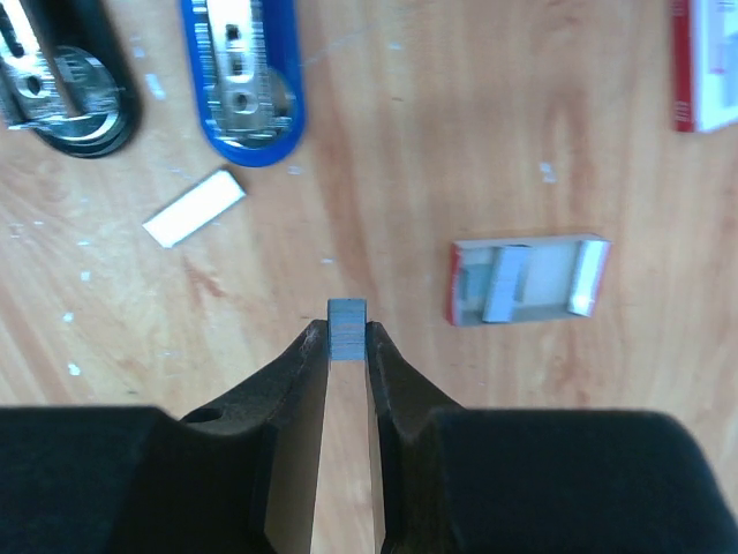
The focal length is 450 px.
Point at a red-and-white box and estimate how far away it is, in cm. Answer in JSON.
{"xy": [703, 64], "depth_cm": 16.4}
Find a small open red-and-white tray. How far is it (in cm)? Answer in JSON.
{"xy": [527, 278], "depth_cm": 20.1}
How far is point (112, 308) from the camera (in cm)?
18.4
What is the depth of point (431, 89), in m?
0.165
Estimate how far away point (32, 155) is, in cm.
15.6
